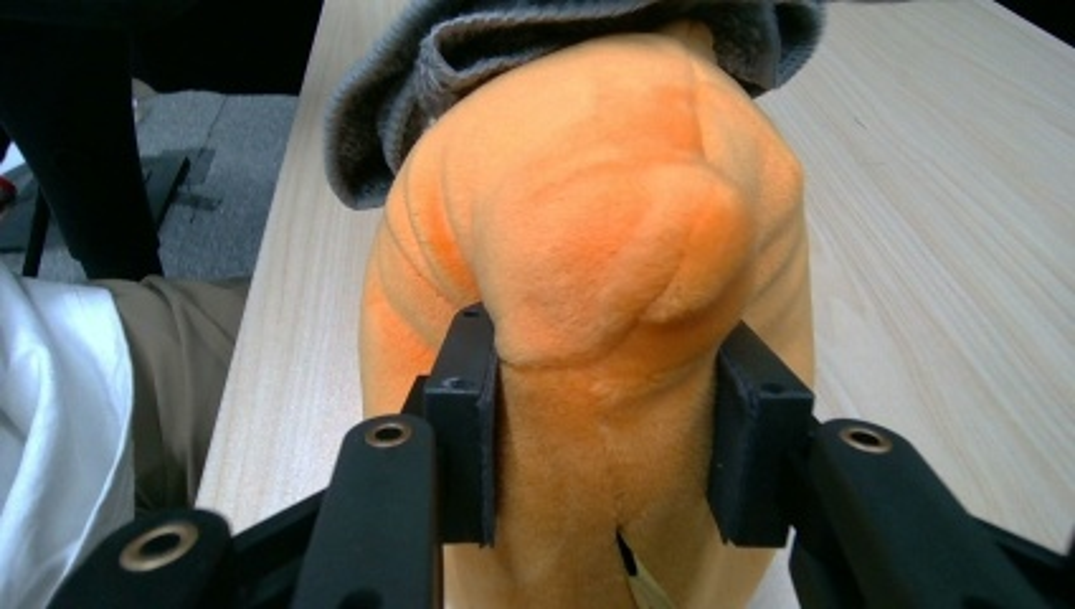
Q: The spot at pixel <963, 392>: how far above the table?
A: It's 0.0cm up.
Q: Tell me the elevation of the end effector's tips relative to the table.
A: The drop is 8.6cm.
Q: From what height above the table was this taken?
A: The camera is at 17.4cm.
